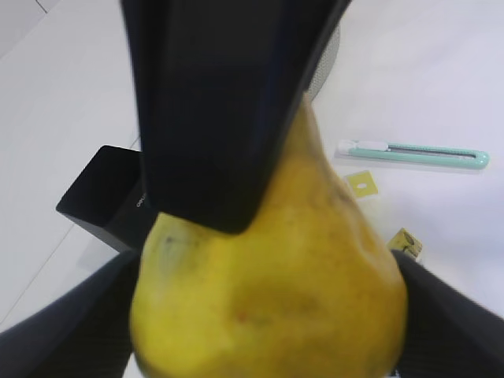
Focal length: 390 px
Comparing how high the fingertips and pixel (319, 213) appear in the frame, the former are lower.
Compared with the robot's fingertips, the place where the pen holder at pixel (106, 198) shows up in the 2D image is higher.
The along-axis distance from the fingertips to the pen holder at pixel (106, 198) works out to 0.20 m.
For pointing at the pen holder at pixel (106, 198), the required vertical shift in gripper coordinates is down.
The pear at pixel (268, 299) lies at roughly 0.07 m from the camera.
